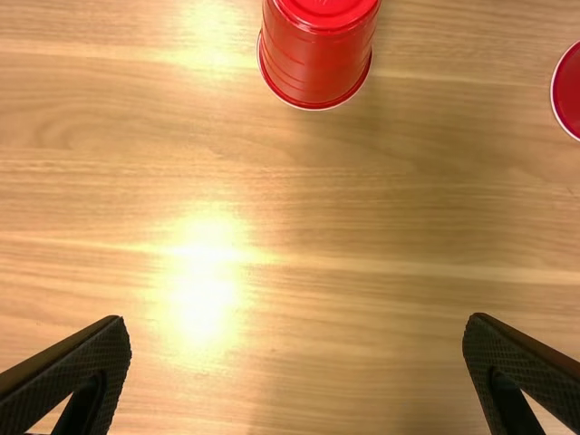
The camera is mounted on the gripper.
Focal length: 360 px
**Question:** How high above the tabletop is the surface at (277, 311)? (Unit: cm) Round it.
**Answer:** 0cm.

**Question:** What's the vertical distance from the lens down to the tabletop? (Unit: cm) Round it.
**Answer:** 30cm.

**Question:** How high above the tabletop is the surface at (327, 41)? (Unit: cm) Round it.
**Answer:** 10cm.

